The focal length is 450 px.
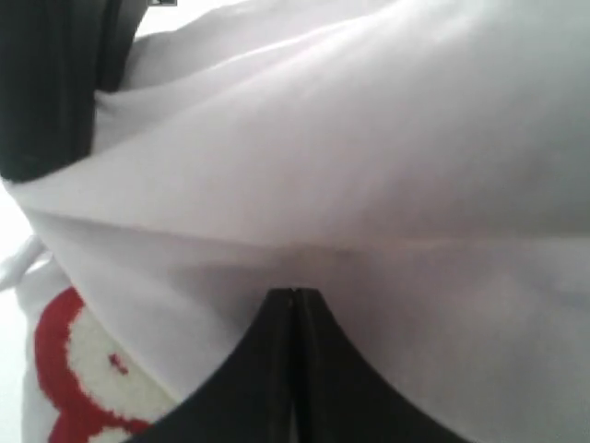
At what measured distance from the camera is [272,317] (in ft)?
0.319

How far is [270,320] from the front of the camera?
0.096 metres

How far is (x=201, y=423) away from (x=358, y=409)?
0.022 m

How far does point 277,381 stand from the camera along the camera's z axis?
0.075 meters

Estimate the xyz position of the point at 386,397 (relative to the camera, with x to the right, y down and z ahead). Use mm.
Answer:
(14, 30, 70)

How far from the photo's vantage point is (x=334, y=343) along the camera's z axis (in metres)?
0.087

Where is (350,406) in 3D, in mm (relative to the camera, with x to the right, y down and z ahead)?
(8, 30, 67)

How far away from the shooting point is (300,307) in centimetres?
10.2

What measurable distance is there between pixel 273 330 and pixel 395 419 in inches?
1.34

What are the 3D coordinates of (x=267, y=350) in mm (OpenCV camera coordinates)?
(-5, 28, 85)

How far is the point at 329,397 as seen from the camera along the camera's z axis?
0.070 m

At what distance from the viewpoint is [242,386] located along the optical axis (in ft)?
0.240

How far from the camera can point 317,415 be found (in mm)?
65

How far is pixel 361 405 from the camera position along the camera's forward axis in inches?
2.66

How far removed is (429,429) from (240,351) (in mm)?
37
